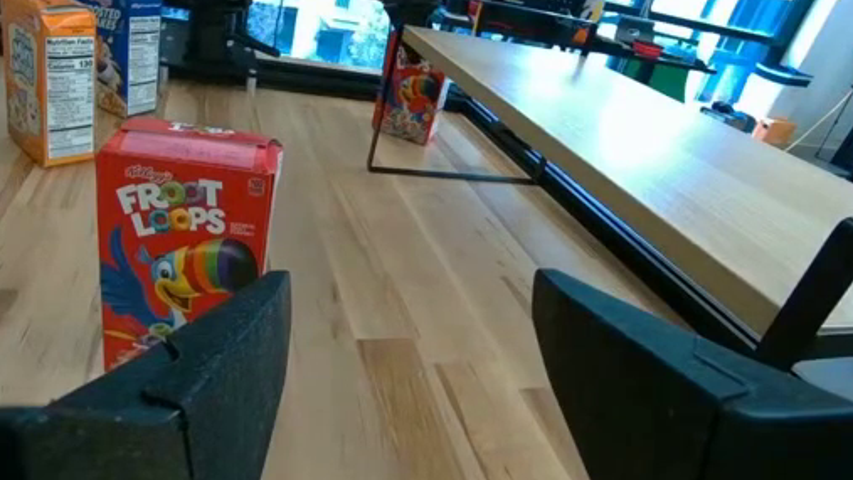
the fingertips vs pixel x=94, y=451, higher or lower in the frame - Higher.
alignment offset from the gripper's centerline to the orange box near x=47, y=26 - Left by 23.7 centimetres and up by 3.4 centimetres.
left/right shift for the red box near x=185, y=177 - Left by 8.7 centimetres.
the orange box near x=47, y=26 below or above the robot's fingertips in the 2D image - Above.
